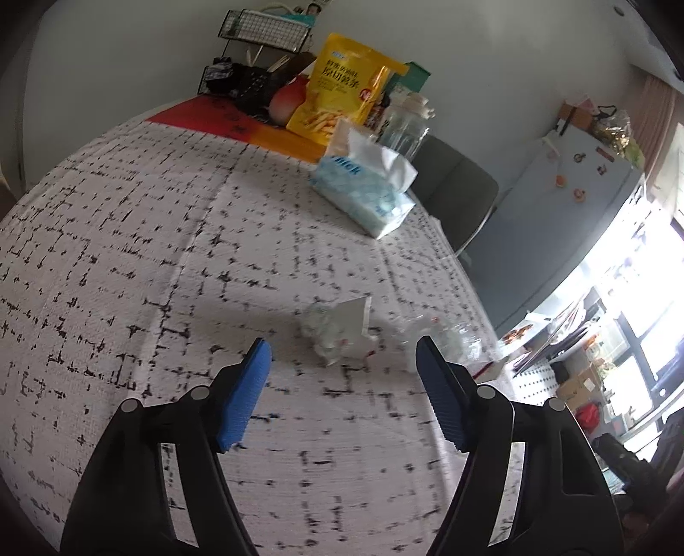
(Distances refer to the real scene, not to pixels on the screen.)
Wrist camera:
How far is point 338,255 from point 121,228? 23.5 centimeters
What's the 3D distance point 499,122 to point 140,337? 128.8 centimeters
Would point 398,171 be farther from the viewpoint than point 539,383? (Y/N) N
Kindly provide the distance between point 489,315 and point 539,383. 141.0 centimeters
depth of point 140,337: 13.5 centimeters
